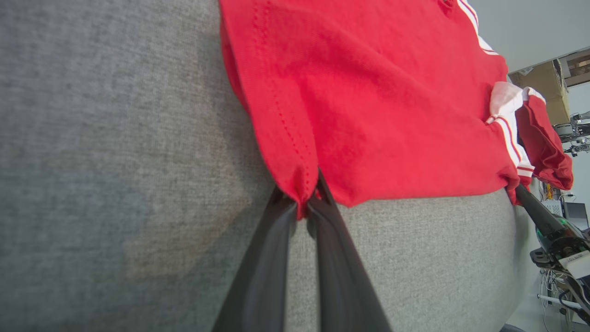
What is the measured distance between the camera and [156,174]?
7.1 cm

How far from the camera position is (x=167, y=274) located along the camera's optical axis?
0.071 metres

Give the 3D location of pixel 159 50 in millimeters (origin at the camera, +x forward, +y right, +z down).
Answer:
(75, -45, -38)

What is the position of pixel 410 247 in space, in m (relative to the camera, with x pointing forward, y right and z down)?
(0.143, 0.075, 0.055)

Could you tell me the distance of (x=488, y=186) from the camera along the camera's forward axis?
231 millimetres

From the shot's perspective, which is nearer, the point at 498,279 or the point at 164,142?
the point at 164,142

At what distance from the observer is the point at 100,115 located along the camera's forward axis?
65 mm

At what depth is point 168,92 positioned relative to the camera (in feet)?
0.248

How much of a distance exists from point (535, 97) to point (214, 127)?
0.495 meters

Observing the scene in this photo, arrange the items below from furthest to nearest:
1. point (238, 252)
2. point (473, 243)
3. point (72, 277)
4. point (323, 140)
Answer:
point (473, 243)
point (323, 140)
point (238, 252)
point (72, 277)

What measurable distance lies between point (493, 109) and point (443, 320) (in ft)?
0.773

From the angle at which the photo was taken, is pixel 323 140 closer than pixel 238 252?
No

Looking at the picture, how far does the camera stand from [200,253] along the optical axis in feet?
0.251

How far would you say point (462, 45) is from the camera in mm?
240

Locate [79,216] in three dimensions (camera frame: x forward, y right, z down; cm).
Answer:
(6.0, -5.8, 1.5)

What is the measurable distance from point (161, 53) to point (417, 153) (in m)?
0.157

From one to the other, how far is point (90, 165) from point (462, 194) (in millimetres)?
247

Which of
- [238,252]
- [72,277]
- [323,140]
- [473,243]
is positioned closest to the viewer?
[72,277]

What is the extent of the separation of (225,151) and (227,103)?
19 mm

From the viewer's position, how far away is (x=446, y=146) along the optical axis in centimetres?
18.0

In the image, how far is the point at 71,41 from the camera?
6.2 cm

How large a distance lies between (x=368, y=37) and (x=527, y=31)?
2.944 ft

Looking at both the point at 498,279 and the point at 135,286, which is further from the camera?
the point at 498,279
